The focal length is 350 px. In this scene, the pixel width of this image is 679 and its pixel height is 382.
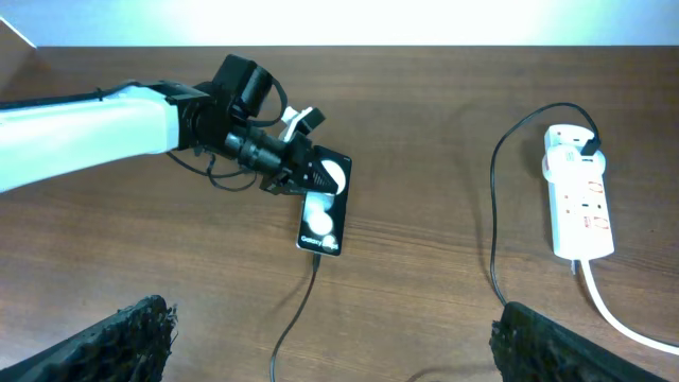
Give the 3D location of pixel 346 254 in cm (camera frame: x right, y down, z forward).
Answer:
(1.5, 9.5, 51.3)

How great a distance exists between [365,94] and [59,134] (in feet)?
1.60

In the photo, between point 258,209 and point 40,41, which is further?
point 40,41

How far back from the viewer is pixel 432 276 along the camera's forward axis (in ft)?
1.57

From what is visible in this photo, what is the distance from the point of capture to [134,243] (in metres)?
0.57

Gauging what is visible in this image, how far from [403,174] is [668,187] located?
37.4cm

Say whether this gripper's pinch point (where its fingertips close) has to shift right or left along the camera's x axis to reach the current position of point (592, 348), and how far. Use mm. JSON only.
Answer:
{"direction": "right", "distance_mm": 50}

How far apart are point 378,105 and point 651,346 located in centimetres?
50.7

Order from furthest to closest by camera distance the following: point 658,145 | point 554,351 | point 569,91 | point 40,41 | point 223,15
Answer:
point 40,41, point 223,15, point 569,91, point 658,145, point 554,351

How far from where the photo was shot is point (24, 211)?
639mm

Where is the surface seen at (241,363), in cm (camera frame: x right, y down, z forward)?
(-12.9, 23.4, 46.4)

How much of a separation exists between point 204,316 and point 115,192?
309mm

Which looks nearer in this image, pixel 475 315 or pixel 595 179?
pixel 475 315

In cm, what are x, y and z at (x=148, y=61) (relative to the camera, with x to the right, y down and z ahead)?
(-43.7, -30.0, 79.3)

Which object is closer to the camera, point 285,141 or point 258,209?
point 285,141

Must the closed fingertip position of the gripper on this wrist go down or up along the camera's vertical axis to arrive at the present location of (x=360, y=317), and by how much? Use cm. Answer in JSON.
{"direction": "down", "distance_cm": 13.9}

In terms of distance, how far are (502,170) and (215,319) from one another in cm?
48.9

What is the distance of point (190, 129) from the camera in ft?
1.22

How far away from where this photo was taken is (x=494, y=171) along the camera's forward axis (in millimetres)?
541

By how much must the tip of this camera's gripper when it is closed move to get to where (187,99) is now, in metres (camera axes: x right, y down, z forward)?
(-0.155, -0.129, 0.261)

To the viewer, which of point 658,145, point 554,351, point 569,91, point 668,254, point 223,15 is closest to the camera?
point 554,351

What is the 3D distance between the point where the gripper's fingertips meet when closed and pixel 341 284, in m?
0.41

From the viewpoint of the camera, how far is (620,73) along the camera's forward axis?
0.59 metres

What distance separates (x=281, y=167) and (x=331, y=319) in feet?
0.72

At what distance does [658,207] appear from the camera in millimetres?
478

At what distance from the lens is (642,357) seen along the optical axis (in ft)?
1.32

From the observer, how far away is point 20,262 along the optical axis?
58.7 centimetres
